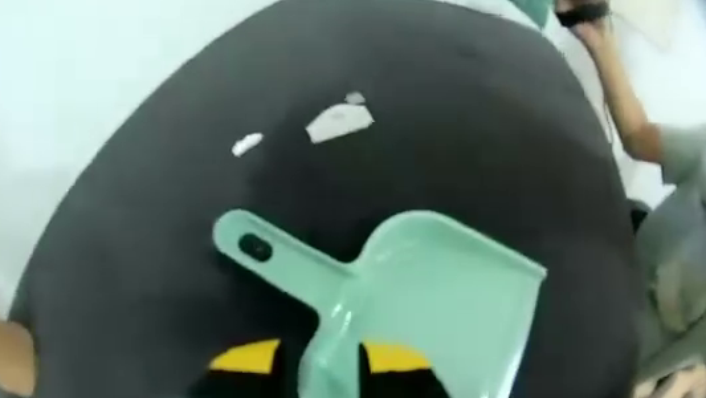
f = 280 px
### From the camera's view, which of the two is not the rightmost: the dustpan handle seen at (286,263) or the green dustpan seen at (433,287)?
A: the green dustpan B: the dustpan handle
B: the dustpan handle

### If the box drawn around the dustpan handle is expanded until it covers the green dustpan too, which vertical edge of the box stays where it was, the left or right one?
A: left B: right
A: left

